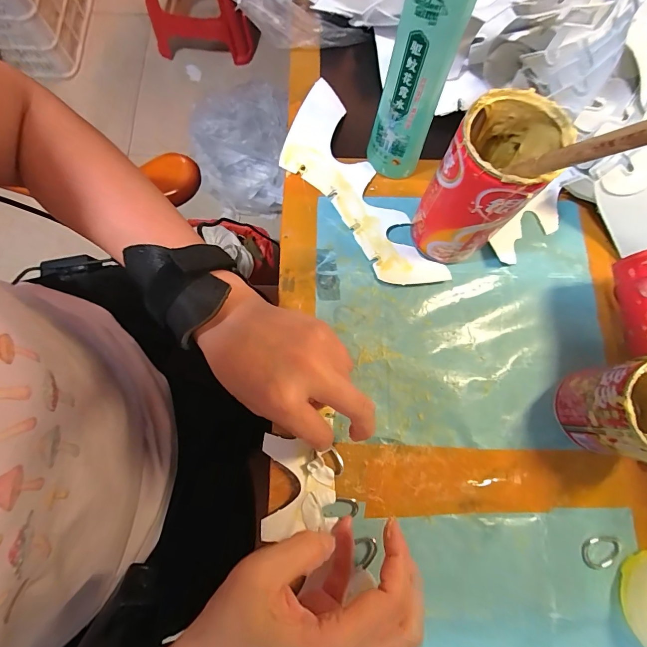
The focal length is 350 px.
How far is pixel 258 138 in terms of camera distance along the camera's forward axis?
3.371 ft

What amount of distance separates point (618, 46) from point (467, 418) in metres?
0.290

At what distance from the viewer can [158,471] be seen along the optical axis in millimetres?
347

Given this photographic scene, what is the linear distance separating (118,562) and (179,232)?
0.922ft

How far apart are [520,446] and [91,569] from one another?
345 millimetres

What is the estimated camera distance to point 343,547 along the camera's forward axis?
0.812 ft

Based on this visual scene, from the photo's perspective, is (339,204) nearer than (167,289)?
No

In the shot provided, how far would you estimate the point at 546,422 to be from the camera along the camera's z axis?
28.3cm

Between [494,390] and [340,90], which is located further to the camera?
[340,90]

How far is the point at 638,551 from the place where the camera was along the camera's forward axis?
0.260 meters

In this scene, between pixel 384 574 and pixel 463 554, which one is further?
pixel 463 554

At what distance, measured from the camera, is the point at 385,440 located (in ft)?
0.917

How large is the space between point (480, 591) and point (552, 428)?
0.133 m

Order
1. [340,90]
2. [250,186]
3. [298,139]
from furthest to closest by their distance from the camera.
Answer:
[250,186]
[340,90]
[298,139]

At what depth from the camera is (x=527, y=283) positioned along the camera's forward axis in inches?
12.11

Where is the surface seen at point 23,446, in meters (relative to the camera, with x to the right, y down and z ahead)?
(-0.160, 0.066, 0.187)

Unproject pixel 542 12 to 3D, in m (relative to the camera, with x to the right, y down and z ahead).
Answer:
(0.157, -0.223, 0.251)

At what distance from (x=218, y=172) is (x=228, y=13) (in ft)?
1.829

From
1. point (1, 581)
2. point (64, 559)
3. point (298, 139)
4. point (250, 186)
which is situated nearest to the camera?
point (1, 581)

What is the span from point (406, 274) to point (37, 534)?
302mm

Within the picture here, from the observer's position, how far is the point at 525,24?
263 millimetres

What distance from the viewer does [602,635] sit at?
0.808 ft

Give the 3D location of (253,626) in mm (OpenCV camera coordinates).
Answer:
(-35, 153, 177)
